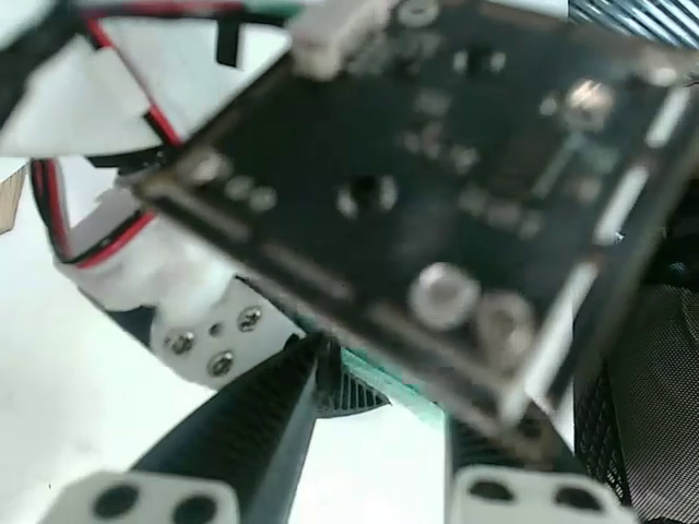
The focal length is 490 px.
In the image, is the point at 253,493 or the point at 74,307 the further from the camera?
the point at 74,307

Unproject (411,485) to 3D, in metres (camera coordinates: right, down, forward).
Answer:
(0.056, 0.191, 0.413)

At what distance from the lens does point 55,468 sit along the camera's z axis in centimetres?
27.2

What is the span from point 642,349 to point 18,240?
65.6 centimetres

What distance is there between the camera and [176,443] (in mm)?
90

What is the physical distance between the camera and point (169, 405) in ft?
1.010

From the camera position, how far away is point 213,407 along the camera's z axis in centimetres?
10.1

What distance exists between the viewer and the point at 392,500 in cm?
40.1

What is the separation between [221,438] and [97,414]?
0.234m

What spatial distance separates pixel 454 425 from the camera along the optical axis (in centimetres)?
9.4

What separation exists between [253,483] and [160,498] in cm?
1.6

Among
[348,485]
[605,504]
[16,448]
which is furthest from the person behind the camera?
[348,485]

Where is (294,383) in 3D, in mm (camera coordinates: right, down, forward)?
(-11, 29, 111)

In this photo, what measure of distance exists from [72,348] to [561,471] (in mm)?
276

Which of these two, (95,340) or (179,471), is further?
(95,340)

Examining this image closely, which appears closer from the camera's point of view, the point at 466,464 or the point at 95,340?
the point at 466,464

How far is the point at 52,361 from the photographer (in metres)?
0.276

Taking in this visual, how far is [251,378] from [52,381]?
0.721ft

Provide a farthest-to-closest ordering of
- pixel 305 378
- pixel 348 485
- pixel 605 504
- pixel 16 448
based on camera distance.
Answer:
pixel 348 485
pixel 16 448
pixel 305 378
pixel 605 504

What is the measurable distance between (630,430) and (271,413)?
638 mm

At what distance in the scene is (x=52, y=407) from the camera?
27.4 centimetres

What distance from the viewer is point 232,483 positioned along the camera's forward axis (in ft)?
0.275

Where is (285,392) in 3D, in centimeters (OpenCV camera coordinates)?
(-1.3, 3.0, 10.8)
